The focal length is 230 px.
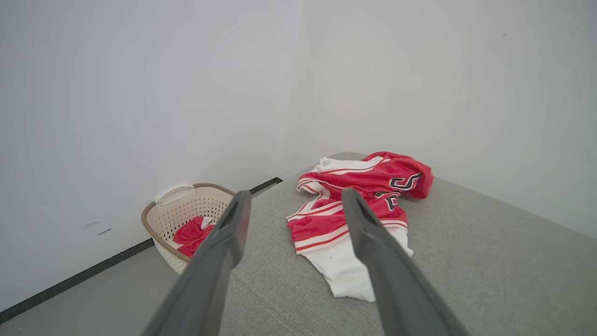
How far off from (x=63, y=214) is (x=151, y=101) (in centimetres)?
31.4

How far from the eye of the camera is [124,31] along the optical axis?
1.429 feet

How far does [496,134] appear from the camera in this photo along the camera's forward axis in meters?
0.586

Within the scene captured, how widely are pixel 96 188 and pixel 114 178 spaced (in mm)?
41

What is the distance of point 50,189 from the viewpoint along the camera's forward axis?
1.432 ft

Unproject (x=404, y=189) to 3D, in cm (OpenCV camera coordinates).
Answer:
(16.7, 1.6, 35.5)

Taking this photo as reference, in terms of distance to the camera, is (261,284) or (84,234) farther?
(84,234)

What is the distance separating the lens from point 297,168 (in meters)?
1.013

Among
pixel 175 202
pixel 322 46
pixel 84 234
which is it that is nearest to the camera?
pixel 84 234

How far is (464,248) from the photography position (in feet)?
1.020

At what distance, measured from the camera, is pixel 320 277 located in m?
0.264

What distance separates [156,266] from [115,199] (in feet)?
0.696

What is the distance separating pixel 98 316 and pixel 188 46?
0.658m

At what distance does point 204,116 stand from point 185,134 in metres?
0.076

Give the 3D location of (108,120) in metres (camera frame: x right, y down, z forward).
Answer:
(-0.403, -0.126, 0.473)

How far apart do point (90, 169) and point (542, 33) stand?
106.4cm

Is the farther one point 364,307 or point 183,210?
point 183,210

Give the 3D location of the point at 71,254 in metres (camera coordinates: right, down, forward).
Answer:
(-0.533, 0.177, 0.510)

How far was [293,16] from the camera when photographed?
775 millimetres

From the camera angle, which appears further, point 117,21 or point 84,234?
point 84,234

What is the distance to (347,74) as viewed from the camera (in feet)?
2.501

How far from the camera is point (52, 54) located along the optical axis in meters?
0.365

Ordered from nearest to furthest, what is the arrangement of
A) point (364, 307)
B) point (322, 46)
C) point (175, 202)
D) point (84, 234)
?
point (364, 307) < point (84, 234) < point (175, 202) < point (322, 46)
